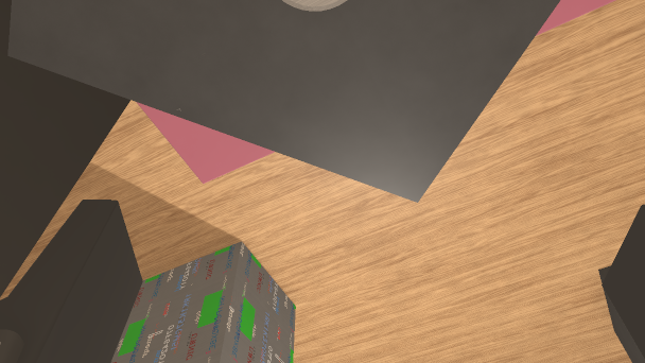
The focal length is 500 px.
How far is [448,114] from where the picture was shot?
0.481 m

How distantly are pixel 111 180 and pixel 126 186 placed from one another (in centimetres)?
4.1

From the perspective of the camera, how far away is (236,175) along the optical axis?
1.384 m

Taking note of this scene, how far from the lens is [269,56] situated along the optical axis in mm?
446

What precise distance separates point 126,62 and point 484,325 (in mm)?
1653

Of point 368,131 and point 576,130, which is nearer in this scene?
point 368,131

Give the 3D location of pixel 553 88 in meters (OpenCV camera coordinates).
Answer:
(0.573, -0.231, 1.232)

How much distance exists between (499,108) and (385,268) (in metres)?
0.625

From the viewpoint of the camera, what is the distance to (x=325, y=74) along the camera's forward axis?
17.97 inches

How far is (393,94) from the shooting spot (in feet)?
1.538

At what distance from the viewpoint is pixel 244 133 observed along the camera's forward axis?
19.40 inches

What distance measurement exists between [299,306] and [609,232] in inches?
39.94

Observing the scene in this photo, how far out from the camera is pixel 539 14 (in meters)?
0.424

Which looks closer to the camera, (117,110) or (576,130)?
(117,110)

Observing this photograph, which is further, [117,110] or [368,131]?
[117,110]

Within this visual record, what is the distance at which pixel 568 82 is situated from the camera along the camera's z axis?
1.222m

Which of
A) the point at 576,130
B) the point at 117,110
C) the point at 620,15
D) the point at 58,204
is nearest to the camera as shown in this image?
the point at 58,204

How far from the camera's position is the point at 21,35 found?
0.434 metres

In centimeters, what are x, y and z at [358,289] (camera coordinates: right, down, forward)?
(11.9, 36.0, 166.3)

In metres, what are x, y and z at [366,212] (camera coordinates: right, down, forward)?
(0.130, 0.092, 1.466)

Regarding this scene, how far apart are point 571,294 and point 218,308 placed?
3.868 feet

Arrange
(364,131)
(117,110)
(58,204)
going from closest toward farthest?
(364,131)
(58,204)
(117,110)

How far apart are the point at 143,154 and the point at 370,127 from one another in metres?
1.002
